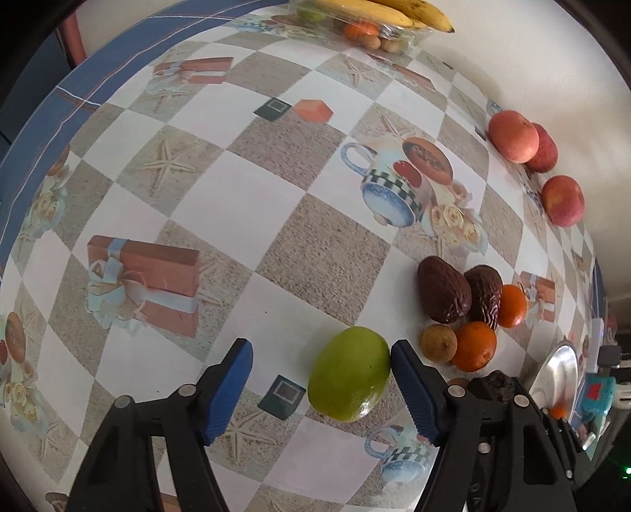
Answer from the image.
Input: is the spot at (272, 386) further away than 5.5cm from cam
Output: yes
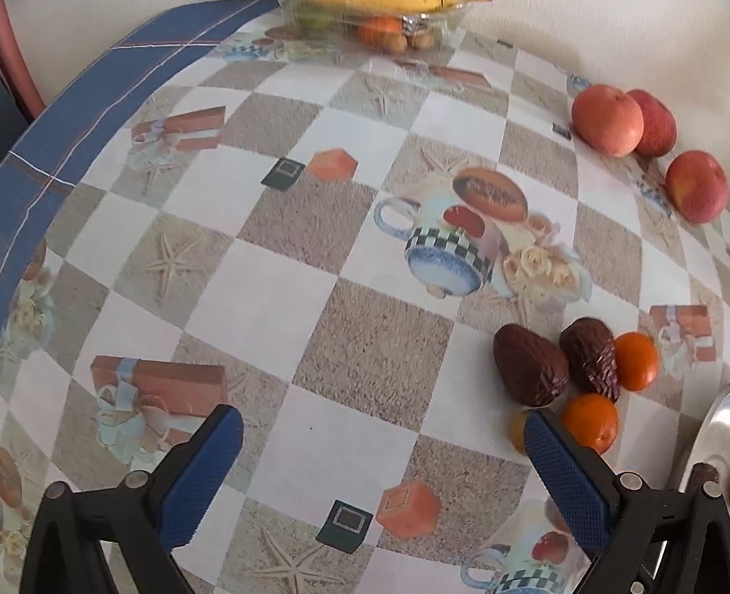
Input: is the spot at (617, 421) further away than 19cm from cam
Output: no
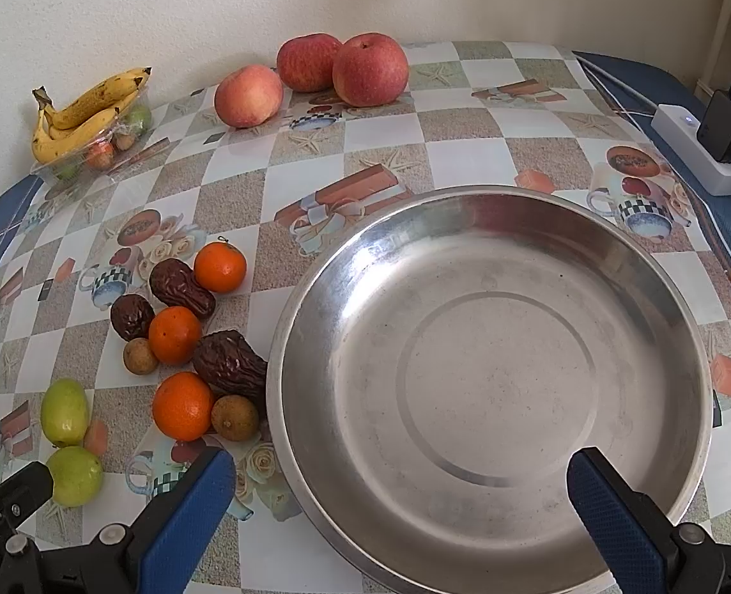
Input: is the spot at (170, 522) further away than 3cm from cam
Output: yes
